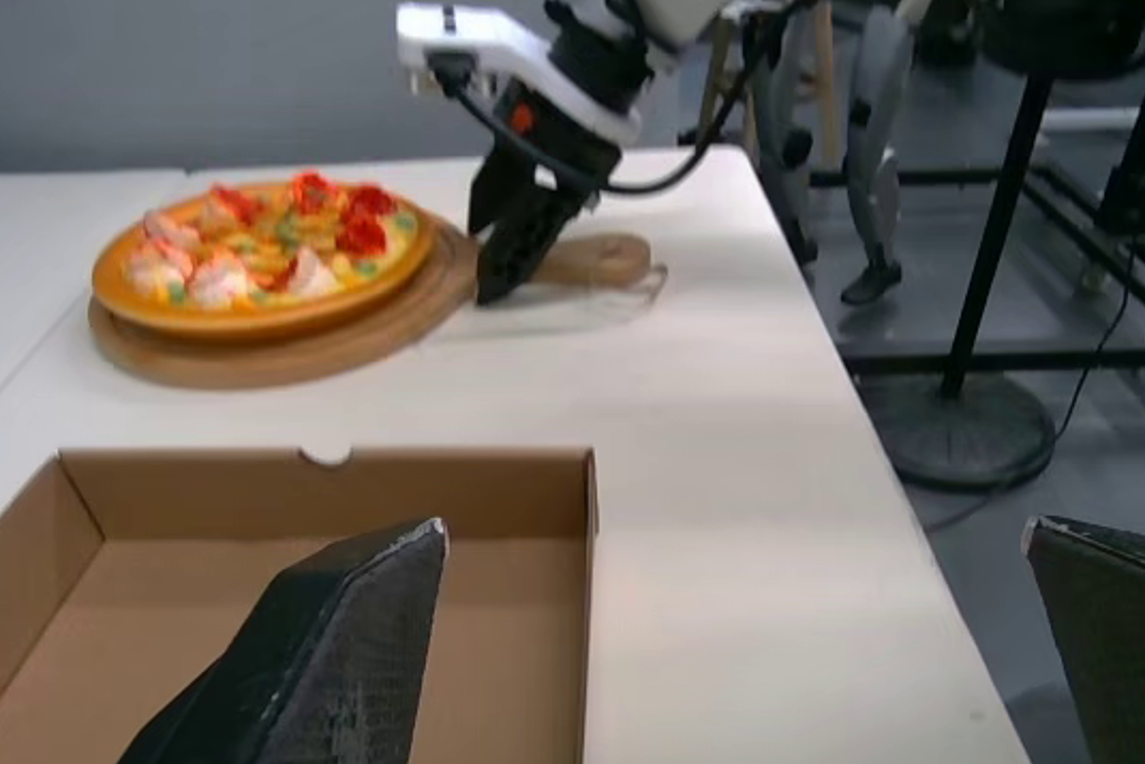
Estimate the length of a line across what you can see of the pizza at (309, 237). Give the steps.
Physical size ≈ 14.8 cm
Endpoints: (122, 265), (419, 222)
Size in the image = √((419 - 122)² + (265 - 222)²) = 300 px
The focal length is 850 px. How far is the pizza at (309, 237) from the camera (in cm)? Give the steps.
Depth = focal length × physical size / size in the image = 850 × 14.8 / 300 = 41.9 cm
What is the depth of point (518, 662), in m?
0.28
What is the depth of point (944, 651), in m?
0.30
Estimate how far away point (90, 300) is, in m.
0.44
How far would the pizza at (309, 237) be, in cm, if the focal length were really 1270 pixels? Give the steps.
Depth = focal length × physical size / size in the image = 1270 × 14.8 / 300 = 62.7 cm
